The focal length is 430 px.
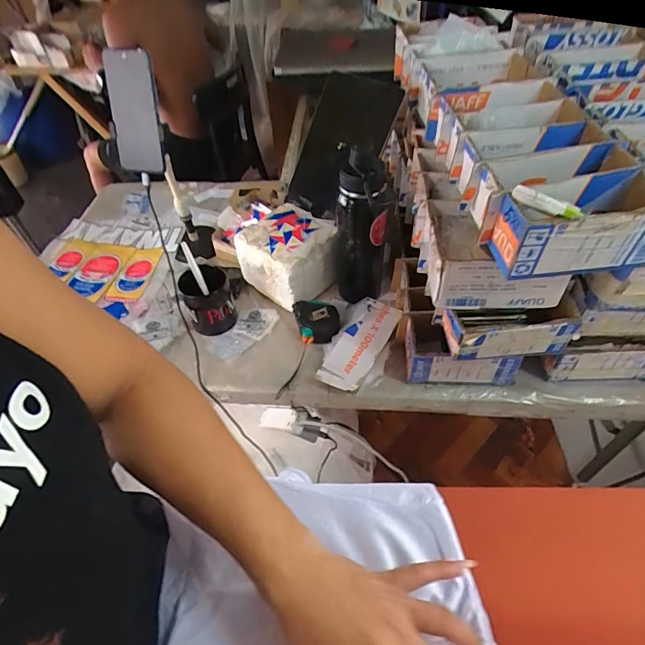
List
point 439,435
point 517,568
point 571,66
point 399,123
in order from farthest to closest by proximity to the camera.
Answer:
point 439,435, point 399,123, point 571,66, point 517,568

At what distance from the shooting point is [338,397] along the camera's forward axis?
2.177 ft

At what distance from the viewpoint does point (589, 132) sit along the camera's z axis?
52.0cm

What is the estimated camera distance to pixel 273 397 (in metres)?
0.68

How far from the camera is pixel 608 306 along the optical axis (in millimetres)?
531

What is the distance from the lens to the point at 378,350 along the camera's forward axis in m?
0.68

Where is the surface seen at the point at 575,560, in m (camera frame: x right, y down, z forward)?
(0.212, 0.199, 0.356)

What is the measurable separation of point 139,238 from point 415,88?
0.65m

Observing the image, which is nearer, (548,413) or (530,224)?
(530,224)

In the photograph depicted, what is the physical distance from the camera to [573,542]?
1.189 ft

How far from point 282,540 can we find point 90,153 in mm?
2043

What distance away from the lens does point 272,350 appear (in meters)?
0.73

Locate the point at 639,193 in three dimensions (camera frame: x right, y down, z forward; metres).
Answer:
(0.346, -0.140, 0.464)

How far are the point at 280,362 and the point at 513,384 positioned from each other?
0.36 m

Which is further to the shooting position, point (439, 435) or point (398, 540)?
point (439, 435)

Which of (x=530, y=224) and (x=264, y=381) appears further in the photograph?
(x=264, y=381)

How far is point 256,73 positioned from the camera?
2276mm

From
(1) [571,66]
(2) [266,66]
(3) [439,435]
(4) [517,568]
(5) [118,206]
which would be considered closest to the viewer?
(4) [517,568]

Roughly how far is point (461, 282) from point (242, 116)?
5.641 feet

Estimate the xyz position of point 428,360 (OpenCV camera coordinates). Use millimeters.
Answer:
(150, 53, 603)

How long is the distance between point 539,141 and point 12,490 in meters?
0.62

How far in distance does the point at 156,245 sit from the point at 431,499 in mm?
797

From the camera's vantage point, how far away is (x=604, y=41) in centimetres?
72.8
